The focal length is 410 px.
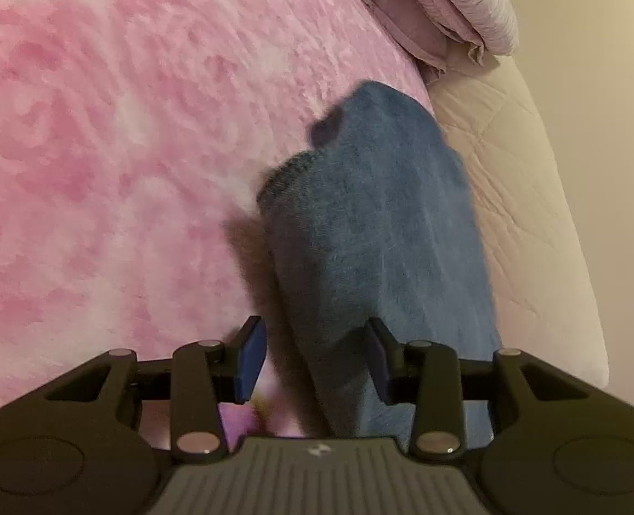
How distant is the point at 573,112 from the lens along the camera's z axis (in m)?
0.853

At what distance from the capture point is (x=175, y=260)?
0.157 meters

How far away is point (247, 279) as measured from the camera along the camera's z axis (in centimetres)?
19.3

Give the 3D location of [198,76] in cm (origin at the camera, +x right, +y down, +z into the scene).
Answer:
(-6.3, -9.5, 19.4)

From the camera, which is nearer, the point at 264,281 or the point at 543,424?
the point at 543,424

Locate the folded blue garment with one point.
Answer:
(381,228)

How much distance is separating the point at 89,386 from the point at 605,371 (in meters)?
1.020

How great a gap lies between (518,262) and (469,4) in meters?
0.543

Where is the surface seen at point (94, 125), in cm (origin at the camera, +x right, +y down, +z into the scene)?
(-8.4, -4.9, 13.2)

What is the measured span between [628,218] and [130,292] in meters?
1.064

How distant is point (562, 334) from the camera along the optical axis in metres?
0.760

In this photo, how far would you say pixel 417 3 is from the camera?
69.5 cm

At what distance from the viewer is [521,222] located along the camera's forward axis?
813 millimetres

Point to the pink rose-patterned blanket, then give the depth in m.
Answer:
(80, 124), 0.126 m

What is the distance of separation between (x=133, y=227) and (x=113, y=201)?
1.3 cm

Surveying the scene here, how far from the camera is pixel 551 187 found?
32.13 inches

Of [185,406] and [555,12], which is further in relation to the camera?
[555,12]

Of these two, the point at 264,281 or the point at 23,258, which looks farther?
the point at 264,281

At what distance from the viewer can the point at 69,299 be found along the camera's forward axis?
4.39 inches
